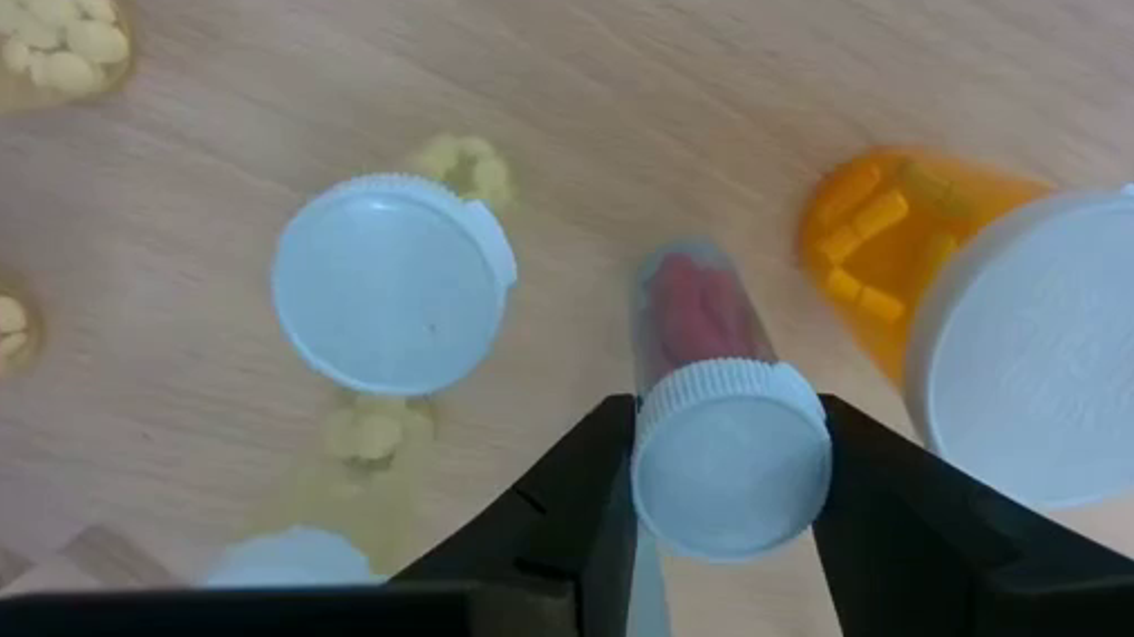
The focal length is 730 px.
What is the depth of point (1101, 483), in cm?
10.1
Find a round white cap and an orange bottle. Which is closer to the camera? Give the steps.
Round white cap: at (734, 441), depth ≈ 8.9 cm
Orange bottle: at (900, 206), depth ≈ 14.3 cm
Comparison: 8.9 < 14.3
Answer: round white cap
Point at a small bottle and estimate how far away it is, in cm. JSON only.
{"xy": [43, 27], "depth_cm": 11.8}
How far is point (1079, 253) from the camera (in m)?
0.089
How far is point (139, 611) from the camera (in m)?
0.034
